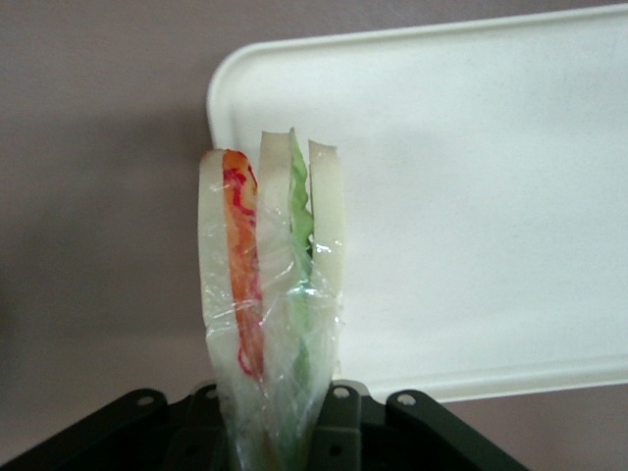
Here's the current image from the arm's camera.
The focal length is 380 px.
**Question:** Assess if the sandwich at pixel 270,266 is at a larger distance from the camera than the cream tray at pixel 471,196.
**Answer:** No

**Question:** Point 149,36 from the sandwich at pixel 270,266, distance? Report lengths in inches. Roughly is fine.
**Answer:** That's roughly 7in.

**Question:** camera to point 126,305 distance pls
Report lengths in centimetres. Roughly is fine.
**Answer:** That's 27cm.

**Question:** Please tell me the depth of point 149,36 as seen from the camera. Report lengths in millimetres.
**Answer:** It's 205mm away.

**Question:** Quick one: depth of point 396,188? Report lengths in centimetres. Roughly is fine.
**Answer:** Its depth is about 24cm.

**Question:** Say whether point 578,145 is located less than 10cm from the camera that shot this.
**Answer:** No

